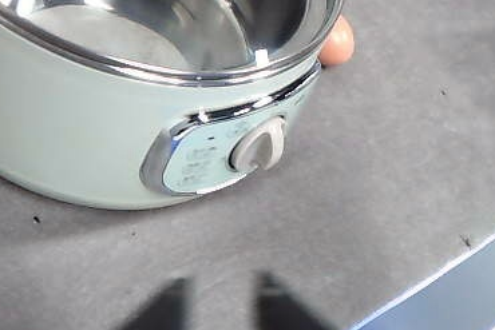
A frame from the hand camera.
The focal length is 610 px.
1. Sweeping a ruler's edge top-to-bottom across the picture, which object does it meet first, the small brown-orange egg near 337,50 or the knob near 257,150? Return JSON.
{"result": "the small brown-orange egg"}
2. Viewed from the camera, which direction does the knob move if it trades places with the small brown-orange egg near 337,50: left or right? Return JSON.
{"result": "right"}
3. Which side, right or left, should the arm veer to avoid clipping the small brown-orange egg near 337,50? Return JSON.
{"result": "left"}
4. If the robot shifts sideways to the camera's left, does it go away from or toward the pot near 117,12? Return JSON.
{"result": "toward"}
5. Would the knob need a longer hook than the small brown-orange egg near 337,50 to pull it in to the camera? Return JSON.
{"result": "no"}
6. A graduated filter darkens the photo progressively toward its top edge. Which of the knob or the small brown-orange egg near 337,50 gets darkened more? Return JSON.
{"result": "the small brown-orange egg"}
